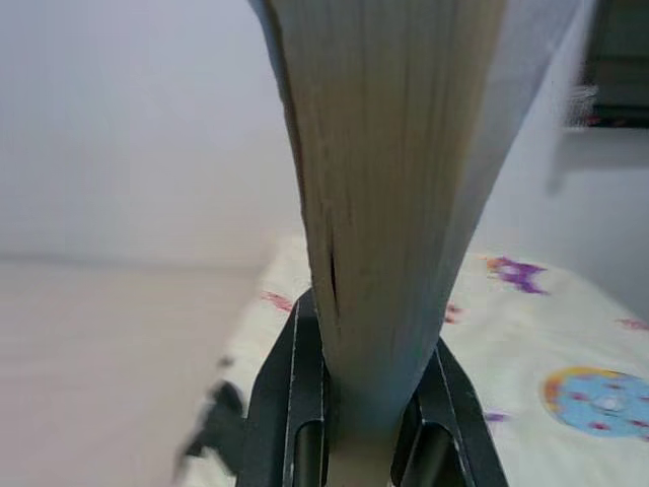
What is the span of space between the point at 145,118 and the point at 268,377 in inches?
33.29

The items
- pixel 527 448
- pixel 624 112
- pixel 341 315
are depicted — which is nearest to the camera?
pixel 341 315

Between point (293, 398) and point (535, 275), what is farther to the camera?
point (535, 275)

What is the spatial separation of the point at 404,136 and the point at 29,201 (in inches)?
40.07

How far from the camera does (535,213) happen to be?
33.38 inches

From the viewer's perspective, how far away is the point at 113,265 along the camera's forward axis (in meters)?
0.882

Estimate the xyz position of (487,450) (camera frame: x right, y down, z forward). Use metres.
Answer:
(0.024, 0.032, 0.062)

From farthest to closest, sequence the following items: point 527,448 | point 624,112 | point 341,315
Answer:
point 624,112 → point 527,448 → point 341,315

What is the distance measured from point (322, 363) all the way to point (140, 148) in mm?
851

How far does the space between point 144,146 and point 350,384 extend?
0.853m

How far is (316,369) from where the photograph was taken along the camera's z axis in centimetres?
7.0

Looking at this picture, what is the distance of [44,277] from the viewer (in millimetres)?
842

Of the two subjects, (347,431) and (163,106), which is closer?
(347,431)

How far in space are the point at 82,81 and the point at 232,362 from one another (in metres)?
0.631

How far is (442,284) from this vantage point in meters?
0.059

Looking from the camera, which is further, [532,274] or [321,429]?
[532,274]

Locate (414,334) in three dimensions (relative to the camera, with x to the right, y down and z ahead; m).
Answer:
(0.013, 0.014, 0.061)

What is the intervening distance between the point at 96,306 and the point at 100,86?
1.373ft

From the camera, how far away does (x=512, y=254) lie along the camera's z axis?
87.0 centimetres

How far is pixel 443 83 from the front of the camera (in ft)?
0.167

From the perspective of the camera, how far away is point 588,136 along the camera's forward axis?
2.658 feet

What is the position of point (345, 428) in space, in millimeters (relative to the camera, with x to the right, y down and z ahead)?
(3, 33, 74)

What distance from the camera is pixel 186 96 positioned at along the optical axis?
30.94 inches
